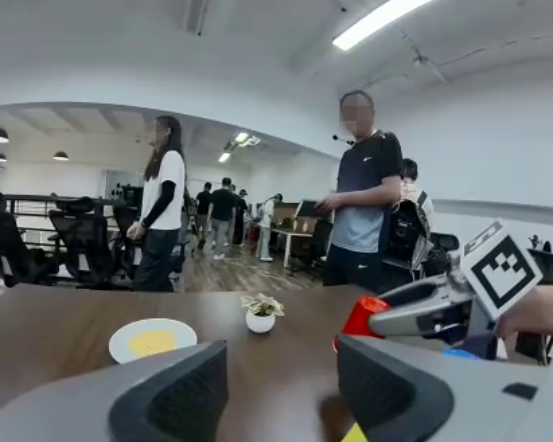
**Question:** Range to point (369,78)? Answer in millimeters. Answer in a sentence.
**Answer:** Point (369,78) lies at roughly 2574 mm from the camera.

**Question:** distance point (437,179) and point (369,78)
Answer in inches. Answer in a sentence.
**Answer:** The segment joining point (437,179) and point (369,78) has a length of 71.2 in.

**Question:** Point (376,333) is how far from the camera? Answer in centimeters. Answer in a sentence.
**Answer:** The distance between the lens and point (376,333) is 20.1 cm.

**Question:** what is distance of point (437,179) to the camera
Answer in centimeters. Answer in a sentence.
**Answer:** Seen from the camera, point (437,179) lies at a depth of 203.6 cm.

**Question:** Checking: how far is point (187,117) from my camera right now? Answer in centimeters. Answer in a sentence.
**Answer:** The distance between the lens and point (187,117) is 234.1 cm.

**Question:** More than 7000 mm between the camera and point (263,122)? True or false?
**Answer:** false

